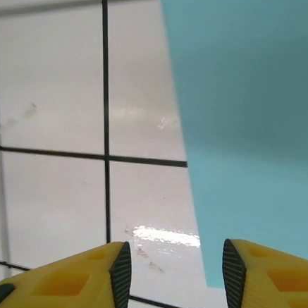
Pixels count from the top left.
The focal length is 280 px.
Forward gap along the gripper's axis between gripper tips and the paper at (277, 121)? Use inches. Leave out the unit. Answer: 2.9
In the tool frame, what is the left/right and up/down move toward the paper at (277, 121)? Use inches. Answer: right: 2.2 and up: 0.8
